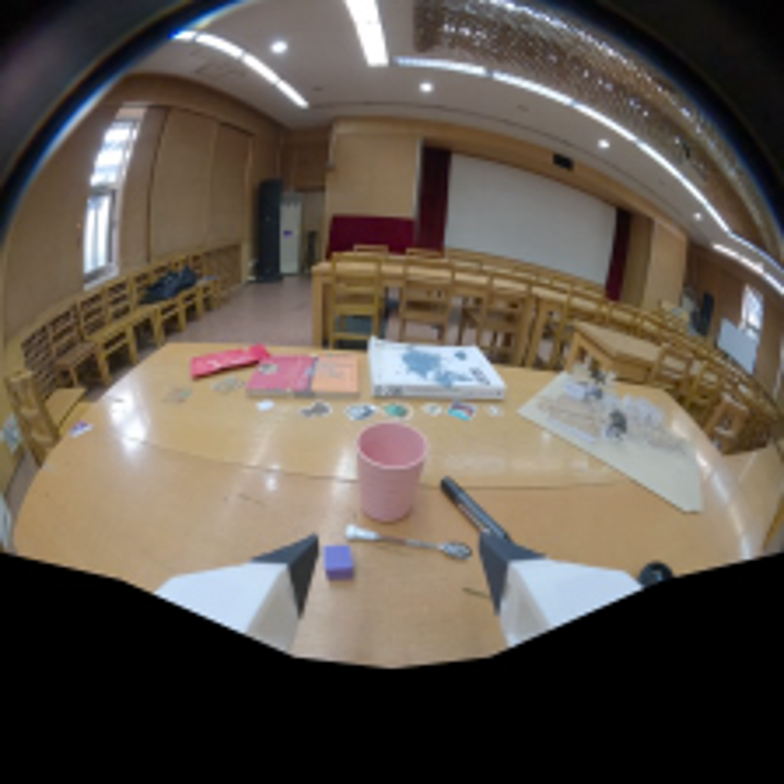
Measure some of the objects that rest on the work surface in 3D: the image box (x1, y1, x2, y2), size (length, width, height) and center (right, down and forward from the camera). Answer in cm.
1. purple cube: [322, 546, 354, 581], [2.8, 2.8, 3.0], [-5.7, 18.1, 28.0] cm
2. black marker: [441, 476, 511, 539], [11.7, 2.0, 1.9], [10.3, 15.5, 36.2] cm
3. pink cup: [357, 424, 427, 522], [7.8, 7.7, 10.2], [-0.1, 10.0, 35.7] cm

